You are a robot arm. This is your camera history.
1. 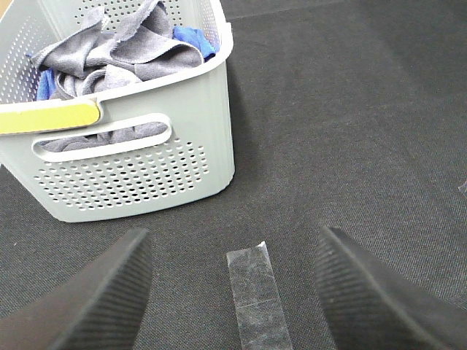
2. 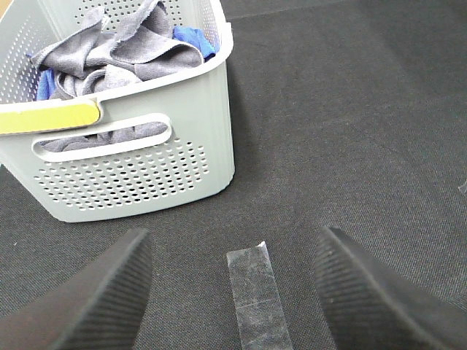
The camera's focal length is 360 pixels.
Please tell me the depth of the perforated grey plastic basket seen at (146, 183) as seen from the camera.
38.5 centimeters
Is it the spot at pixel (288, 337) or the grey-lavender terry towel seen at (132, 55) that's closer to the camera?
the spot at pixel (288, 337)
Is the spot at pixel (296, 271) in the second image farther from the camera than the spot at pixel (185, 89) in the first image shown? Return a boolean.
true
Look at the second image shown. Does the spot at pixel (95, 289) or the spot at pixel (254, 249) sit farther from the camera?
the spot at pixel (254, 249)
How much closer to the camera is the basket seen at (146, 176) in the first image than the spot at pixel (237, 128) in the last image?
13.6 centimeters
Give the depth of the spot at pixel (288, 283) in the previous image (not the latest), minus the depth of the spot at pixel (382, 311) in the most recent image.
28.6 centimeters
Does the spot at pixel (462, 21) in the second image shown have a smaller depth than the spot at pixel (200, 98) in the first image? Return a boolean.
false
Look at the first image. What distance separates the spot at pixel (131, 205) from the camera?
40.8 centimeters
